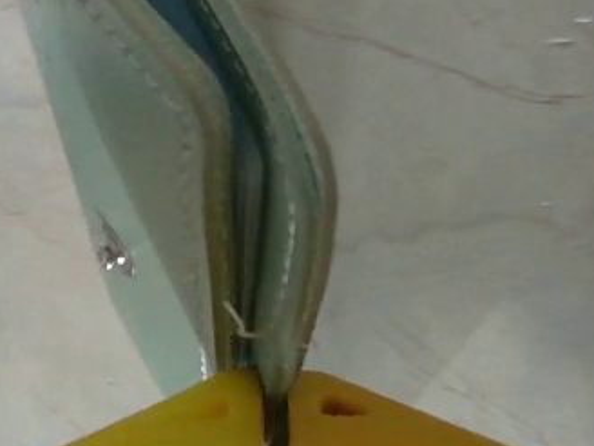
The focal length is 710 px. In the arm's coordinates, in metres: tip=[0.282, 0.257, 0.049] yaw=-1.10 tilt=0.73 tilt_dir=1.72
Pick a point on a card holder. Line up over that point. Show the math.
Card holder: pixel (194, 145)
Spot straight below the gripper: (425, 304)
Error right in the image ≈ -0.008 m
Error up in the image ≈ 0.035 m
Image right, in the arm's axes = (cos(yaw), sin(yaw)) = (cos(-1.10), sin(-1.10)) = (0.454, -0.891)
Image up, in the arm's axes = (-sin(yaw), cos(yaw)) = (0.891, 0.454)
Move = error right × image right + error up × image up = -0.008 × (0.454, -0.891) + 0.035 × (0.891, 0.454) = (0.028, 0.023) m
New position = tip + move = (0.282, 0.257) + (0.028, 0.023) = (0.310, 0.280) m
Distance to move = √(0.028² + 0.023²) = 0.036 m
Already lined up (within 0.02 m)? 0.036 ≥ 0.02, so no
